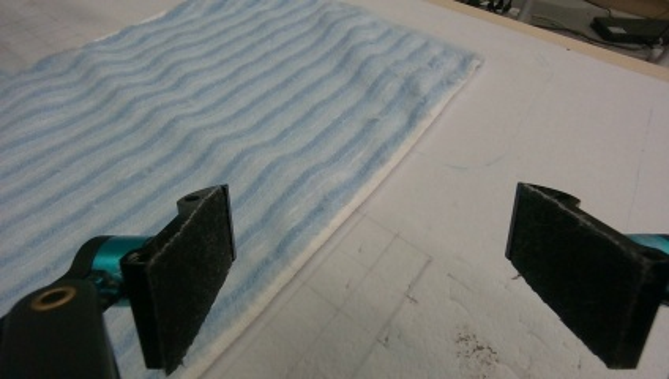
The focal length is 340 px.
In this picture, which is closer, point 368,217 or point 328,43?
point 368,217

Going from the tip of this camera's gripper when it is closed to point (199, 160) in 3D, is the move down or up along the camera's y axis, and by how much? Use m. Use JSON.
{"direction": "up", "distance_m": 0.023}

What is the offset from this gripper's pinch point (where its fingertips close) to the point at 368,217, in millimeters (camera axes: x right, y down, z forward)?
(9, 8, 67)

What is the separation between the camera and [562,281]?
78mm

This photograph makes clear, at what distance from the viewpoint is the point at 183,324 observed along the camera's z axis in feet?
0.24

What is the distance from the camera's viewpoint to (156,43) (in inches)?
11.04

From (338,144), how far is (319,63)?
0.09 metres

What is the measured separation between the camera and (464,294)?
15.4cm

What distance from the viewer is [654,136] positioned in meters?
0.23

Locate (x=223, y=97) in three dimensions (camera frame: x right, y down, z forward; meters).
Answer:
(-0.077, -0.064, 0.238)

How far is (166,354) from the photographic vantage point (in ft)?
0.22

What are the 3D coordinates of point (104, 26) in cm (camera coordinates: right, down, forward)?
(-19.8, -14.1, 29.4)

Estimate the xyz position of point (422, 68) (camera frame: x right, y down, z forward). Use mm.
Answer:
(69, -95, 271)

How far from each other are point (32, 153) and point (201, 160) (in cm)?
9.8

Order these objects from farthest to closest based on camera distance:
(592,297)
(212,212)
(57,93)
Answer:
(57,93), (212,212), (592,297)

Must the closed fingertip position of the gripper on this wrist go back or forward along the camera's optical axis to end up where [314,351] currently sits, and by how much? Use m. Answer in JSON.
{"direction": "forward", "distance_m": 0.024}

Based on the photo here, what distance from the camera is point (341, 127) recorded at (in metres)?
0.22

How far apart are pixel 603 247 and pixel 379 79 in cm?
21.5

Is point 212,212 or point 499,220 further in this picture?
point 499,220

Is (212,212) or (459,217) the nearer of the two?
(212,212)

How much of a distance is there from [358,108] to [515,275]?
0.14 meters

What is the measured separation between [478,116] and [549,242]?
6.81 inches

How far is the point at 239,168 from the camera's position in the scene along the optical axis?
0.644ft

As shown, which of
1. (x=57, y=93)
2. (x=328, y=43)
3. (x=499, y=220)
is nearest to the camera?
(x=499, y=220)

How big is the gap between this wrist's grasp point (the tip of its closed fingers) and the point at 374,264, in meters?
0.06

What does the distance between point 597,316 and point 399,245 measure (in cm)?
10.2

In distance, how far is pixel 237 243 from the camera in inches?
6.53
